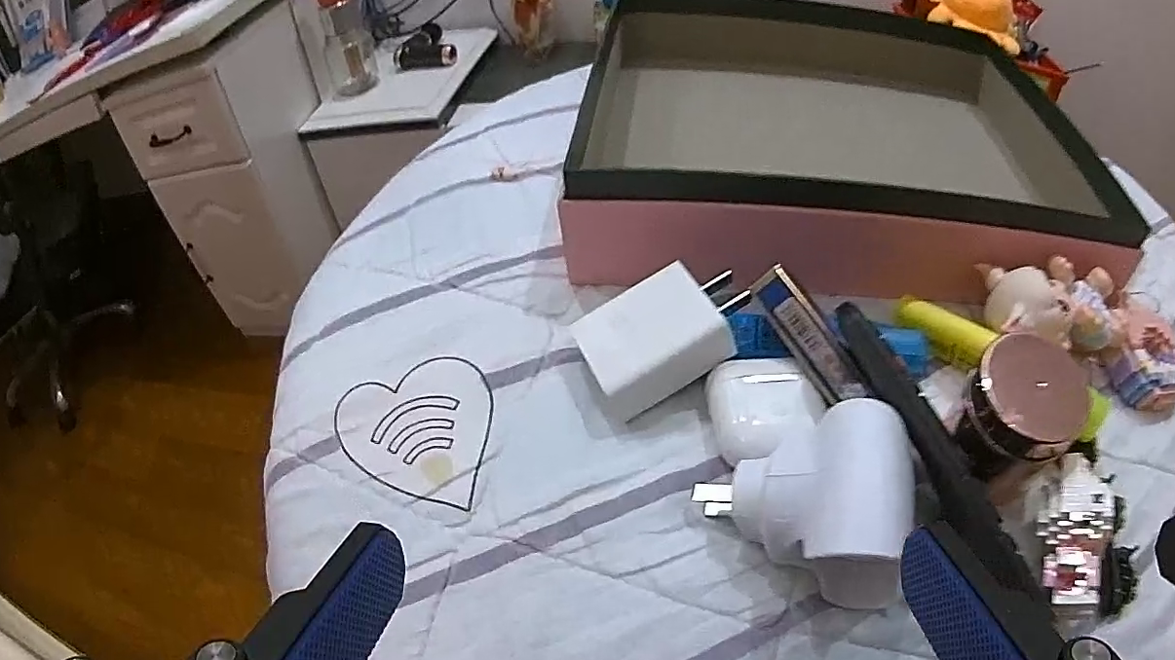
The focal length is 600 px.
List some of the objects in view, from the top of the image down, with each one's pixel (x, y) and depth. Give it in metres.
- white desk: [356, 145]; 0.950 m
- small plush doll: [1025, 298]; 0.209 m
- small plush doll: [1096, 324]; 0.206 m
- small rectangular box: [802, 327]; 0.209 m
- white plug adapter: [660, 335]; 0.211 m
- yellow highlighter: [960, 342]; 0.219 m
- white power adapter: [835, 497]; 0.153 m

